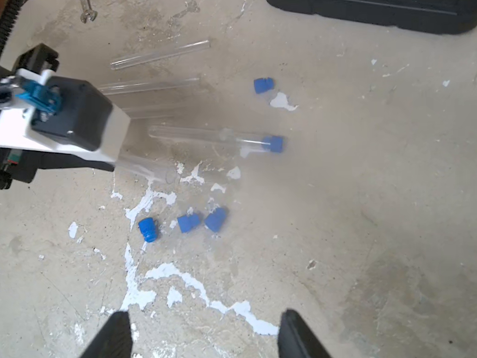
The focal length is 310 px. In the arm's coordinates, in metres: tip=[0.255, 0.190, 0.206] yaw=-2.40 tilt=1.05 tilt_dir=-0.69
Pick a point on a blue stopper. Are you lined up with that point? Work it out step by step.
Blue stopper: at (214, 218)
Spot straight below the gripper: (261, 351)
Offset right in the image ≈ -0.034 m
Offset up in the image ≈ 0.103 m
Image right, in the arm's axes = (cos(yaw), sin(yaw)) = (cos(-2.40), sin(-2.40)) = (-0.737, -0.675)
Image up, in the arm's axes = (-sin(yaw), cos(yaw)) = (0.675, -0.737)
Move = offset right * image right + offset up * image up = -0.034 * (-0.737, -0.675) + 0.103 * (0.675, -0.737) = (0.095, -0.053) m
Goal = tip + move = (0.255, 0.190) + (0.095, -0.053) = (0.350, 0.137) m
Distance to move = sqrt(0.095^2 + (-0.053)^2) = 0.109 m
Lined up (within 0.02 m)? 0.109 >= 0.02, so no
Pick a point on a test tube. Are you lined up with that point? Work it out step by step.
Test tube: at (131, 60)
Spot straight below the gripper: (261, 351)
Offset right in the image ≈ -0.155 m
Offset up in the image ≈ 0.343 m
Image right, in the arm's axes = (cos(yaw), sin(yaw)) = (cos(-2.40), sin(-2.40)) = (-0.737, -0.675)
Image up, in the arm's axes = (-sin(yaw), cos(yaw)) = (0.675, -0.737)
Move = offset right * image right + offset up * image up = -0.155 * (-0.737, -0.675) + 0.343 * (0.675, -0.737) = (0.346, -0.148) m
Goal = tip + move = (0.255, 0.190) + (0.346, -0.148) = (0.601, 0.042) m
Distance to move = sqrt(0.346^2 + (-0.148)^2) = 0.376 m
Lined up (within 0.02 m)? 0.376 >= 0.02, so no
